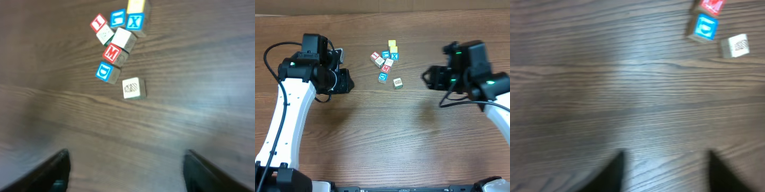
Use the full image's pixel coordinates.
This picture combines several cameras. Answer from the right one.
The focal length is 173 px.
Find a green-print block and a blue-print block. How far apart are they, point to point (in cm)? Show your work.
Green-print block: pixel (736, 45), depth ≈ 26.6 cm
Blue-print block: pixel (704, 27), depth ≈ 24.7 cm
Gap in the image plane ≈ 5.7 cm
Depth gap = 26.6 - 24.7 = 1.9 cm
Total distance = √(gap in the image plane² + depth gap²) = √(5.7² + 1.9²) = 6.0 cm
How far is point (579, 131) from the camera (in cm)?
25.2
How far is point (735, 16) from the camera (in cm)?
29.0
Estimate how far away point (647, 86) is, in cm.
26.9
